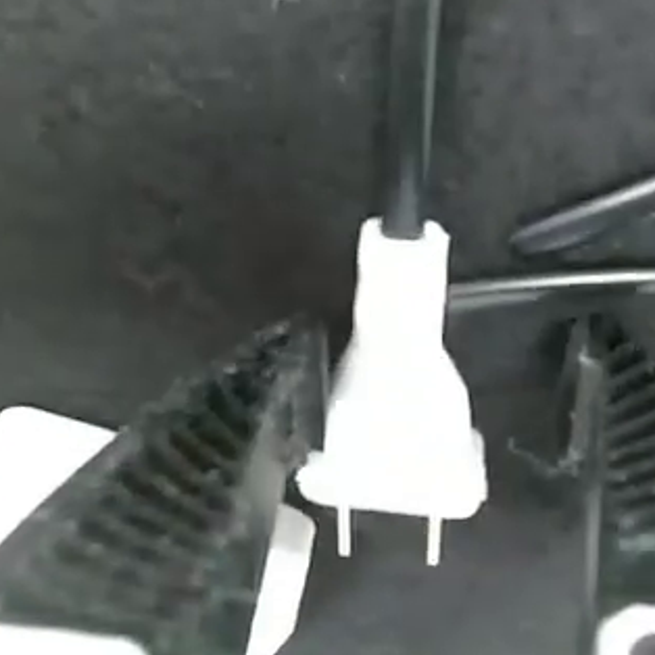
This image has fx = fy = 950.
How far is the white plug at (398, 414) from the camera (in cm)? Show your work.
True size ~ 3.7 cm
Edges: (389, 512), (415, 240)
Size in pixels = sqrt((415 - 389)**2 + (512 - 240)**2) = 273 px
Depth = focal length * true size / size in pixels = 950 * 3.7 / 273 = 12.9 cm
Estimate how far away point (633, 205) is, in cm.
11.0
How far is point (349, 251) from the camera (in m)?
0.124
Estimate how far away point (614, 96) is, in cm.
10.6
